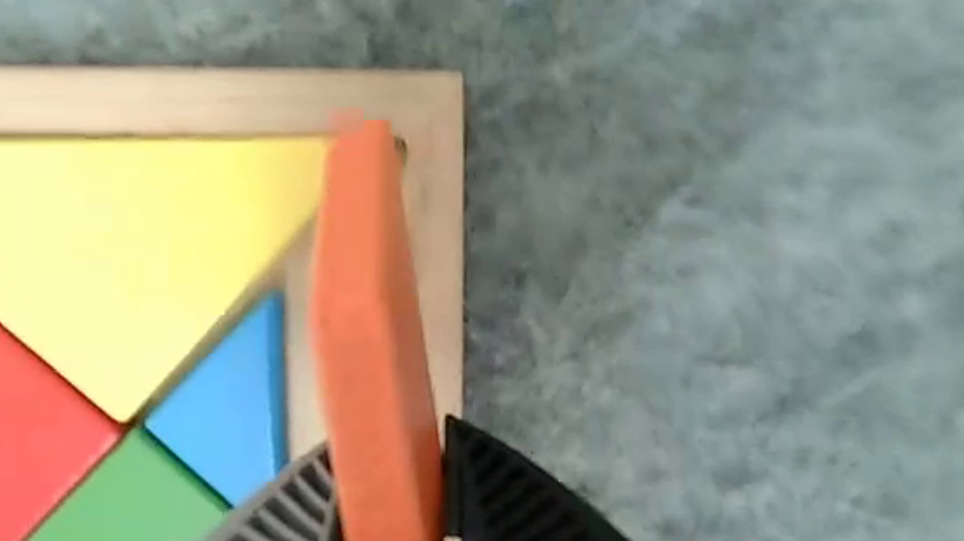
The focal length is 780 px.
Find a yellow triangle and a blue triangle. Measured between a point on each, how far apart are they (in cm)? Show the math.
Yellow triangle: at (112, 239), depth ≈ 13.4 cm
Blue triangle: at (223, 414), depth ≈ 14.3 cm
Offset in the image plane ≈ 3.4 cm
Depth offset = 14.3 - 13.4 = 0.9 cm
Straight-line distance = sqrt(offset in the image plane^2 + depth offset^2) = sqrt(3.4^2 + 0.9^2) = 3.5 cm
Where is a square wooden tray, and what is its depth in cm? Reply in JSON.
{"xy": [435, 119], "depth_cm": 13.4}
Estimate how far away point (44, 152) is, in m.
0.130
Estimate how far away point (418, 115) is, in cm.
13.4
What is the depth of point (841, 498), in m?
0.157
